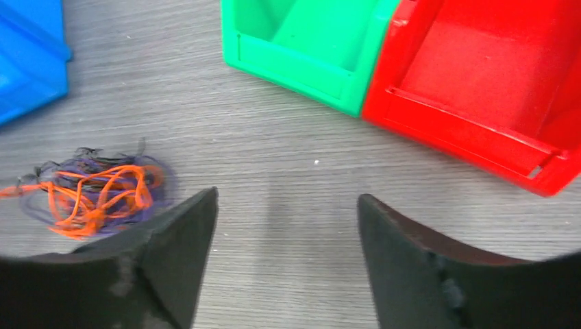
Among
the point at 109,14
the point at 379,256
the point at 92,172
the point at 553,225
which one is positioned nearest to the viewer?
the point at 379,256

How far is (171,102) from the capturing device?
28.0 centimetres

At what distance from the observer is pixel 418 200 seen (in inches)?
8.18

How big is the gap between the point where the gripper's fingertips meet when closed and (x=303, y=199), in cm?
7.9

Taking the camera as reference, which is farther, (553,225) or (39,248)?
(39,248)

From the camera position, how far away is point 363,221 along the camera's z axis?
14.0cm

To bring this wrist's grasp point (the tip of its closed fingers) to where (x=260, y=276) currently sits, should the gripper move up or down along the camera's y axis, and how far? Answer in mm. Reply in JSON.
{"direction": "down", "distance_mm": 66}

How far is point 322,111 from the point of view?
24.2 cm

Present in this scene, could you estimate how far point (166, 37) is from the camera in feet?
0.99

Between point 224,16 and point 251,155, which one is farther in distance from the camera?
point 251,155

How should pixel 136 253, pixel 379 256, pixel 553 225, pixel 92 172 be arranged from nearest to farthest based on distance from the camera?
pixel 136 253, pixel 379 256, pixel 553 225, pixel 92 172

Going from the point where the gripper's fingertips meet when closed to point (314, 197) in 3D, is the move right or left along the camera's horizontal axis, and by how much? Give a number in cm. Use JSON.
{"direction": "right", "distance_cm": 2.0}

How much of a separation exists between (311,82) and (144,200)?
0.515ft

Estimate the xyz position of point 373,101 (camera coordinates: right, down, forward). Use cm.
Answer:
(5.2, -4.1, 19.0)

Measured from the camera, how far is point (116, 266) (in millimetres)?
65

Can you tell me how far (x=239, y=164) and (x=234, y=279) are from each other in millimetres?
91

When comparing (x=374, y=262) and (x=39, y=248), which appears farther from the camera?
(x=39, y=248)

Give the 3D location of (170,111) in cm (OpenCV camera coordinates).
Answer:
(-11.5, -5.1, 27.8)

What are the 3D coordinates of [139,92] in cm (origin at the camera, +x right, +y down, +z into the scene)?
(-15.2, -7.2, 29.3)

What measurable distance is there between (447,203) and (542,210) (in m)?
0.06

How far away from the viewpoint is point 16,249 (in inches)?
11.02

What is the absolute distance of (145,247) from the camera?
0.260 ft

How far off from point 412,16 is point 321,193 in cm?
12.9

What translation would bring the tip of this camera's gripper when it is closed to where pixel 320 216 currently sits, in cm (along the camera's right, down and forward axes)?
(2.4, 2.1, 7.1)

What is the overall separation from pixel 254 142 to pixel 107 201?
0.393ft

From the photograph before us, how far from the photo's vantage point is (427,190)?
208 mm

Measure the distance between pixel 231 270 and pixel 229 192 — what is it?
6.1 centimetres
